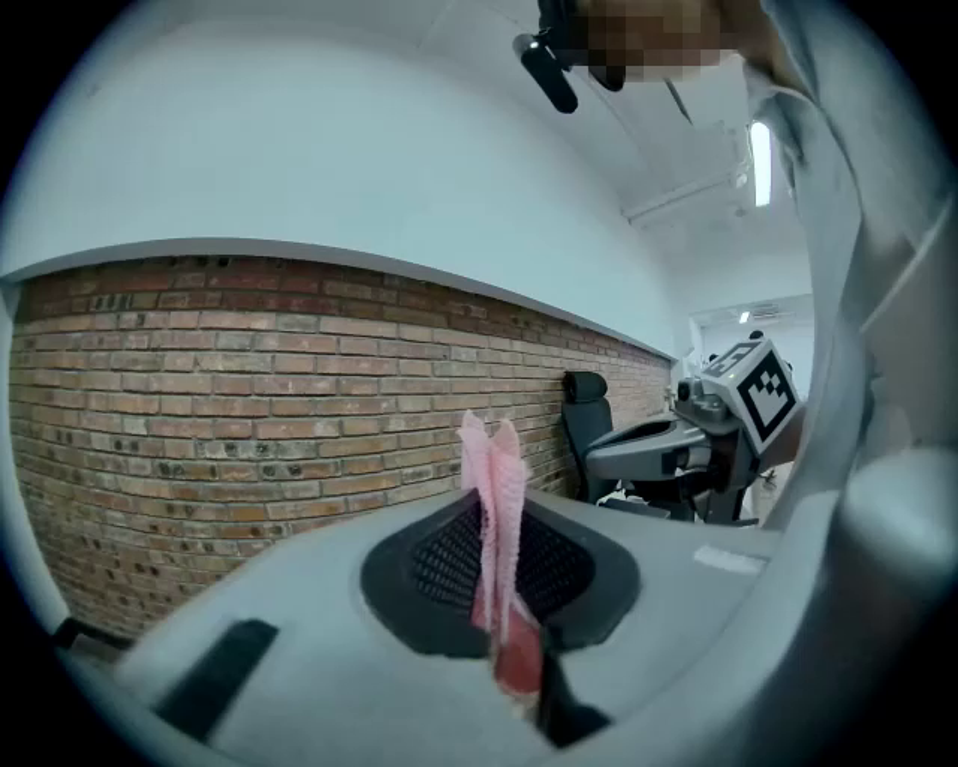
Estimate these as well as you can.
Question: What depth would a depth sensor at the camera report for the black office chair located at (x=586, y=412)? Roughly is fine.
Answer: 105 centimetres

